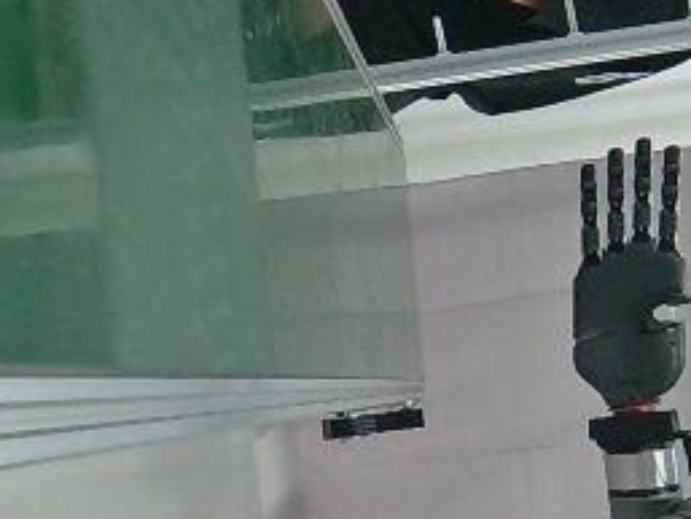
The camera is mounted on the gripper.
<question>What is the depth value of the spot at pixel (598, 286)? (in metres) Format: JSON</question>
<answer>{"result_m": 1.33}</answer>
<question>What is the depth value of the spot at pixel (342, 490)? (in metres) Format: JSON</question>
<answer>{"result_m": 1.74}</answer>
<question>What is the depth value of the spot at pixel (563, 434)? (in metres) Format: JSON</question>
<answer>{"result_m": 1.71}</answer>
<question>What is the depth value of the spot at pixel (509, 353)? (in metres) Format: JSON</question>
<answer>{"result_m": 1.73}</answer>
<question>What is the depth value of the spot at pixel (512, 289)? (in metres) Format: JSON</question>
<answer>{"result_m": 1.74}</answer>
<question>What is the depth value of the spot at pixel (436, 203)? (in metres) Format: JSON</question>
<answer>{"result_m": 1.77}</answer>
